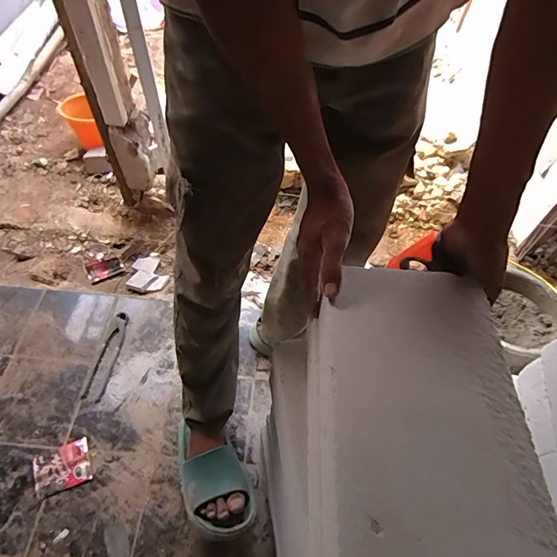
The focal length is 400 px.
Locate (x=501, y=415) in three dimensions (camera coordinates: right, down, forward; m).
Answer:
(0.210, 0.129, 0.375)

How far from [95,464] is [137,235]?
78.4 centimetres

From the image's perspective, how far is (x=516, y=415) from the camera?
1.228ft

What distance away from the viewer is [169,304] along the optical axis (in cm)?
110.9

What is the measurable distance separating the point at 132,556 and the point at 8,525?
25.6cm

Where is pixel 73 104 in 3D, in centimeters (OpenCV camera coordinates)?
(-82.0, -69.7, 159.7)

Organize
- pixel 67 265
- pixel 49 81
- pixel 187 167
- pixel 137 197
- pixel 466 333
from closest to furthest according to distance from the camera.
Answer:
1. pixel 466 333
2. pixel 187 167
3. pixel 67 265
4. pixel 137 197
5. pixel 49 81

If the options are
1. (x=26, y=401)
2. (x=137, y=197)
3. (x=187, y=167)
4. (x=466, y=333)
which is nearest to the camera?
(x=466, y=333)

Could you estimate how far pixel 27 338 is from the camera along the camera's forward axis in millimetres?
1016

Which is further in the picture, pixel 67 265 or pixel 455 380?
pixel 67 265

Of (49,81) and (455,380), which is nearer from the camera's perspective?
(455,380)

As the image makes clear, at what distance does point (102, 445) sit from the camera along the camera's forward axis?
880mm

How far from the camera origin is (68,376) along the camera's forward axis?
0.963 metres

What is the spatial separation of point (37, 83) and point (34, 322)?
4.725ft

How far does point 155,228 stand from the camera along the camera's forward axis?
1.439 metres

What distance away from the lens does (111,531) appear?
0.792 meters

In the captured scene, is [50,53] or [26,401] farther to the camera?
[50,53]

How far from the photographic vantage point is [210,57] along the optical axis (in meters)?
0.394

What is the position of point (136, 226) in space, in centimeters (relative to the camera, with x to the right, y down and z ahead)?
(-51.3, -18.6, 144.2)

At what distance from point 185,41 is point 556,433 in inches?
30.66

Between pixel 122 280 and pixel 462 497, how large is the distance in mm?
1147

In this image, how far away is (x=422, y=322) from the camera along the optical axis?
1.434 feet

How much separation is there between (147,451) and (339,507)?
0.686 meters
